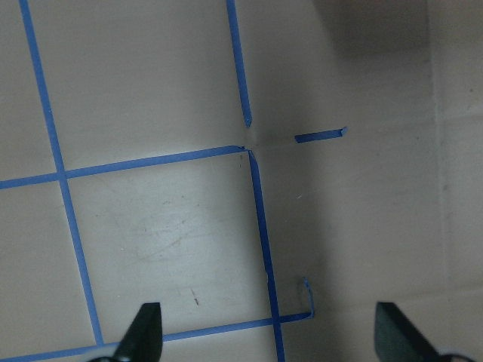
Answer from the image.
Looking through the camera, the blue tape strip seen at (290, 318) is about 47.9 centimetres away.
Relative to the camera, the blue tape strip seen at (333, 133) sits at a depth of 44.4 centimetres.
